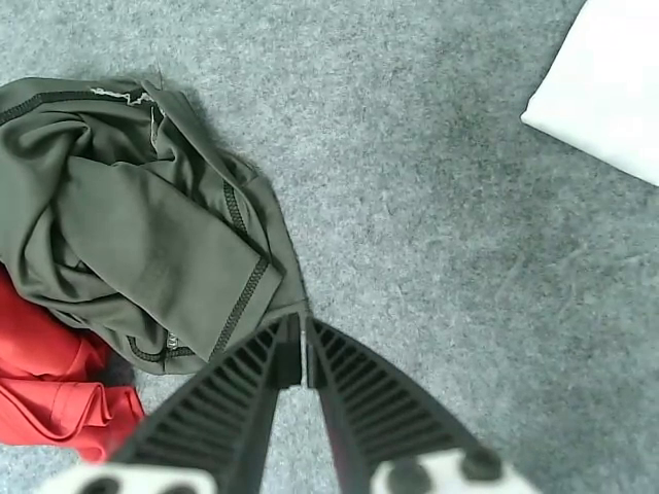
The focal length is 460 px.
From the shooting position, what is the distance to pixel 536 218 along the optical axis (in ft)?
0.869

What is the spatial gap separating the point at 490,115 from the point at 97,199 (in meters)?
0.223

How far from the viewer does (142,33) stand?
12.06 inches

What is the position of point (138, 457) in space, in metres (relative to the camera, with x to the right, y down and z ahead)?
(-0.032, 0.035, 0.078)

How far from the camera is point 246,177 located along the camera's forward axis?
0.925ft

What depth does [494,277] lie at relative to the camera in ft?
0.879

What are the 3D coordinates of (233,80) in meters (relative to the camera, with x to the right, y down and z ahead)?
(-0.060, -0.106, 0.295)

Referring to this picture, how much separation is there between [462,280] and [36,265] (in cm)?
23.0

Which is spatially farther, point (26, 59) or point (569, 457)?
point (26, 59)

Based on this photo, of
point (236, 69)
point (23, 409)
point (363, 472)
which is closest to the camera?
point (363, 472)

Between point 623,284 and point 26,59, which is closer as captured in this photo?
point 623,284

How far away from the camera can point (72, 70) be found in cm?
31.4

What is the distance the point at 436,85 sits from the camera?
0.276m

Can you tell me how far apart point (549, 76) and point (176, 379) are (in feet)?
0.947

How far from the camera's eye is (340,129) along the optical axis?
284 millimetres

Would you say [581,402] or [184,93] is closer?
[581,402]

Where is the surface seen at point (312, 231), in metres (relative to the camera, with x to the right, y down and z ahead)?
(-0.010, -0.011, 0.285)

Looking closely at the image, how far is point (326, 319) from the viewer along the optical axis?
0.283 m

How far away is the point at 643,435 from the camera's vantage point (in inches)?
10.01

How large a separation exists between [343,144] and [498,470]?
23.2 centimetres

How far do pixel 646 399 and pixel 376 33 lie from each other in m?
0.259

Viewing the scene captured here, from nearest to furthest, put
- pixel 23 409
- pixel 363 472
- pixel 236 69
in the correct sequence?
pixel 363 472 < pixel 23 409 < pixel 236 69

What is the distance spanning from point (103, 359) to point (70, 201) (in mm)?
108
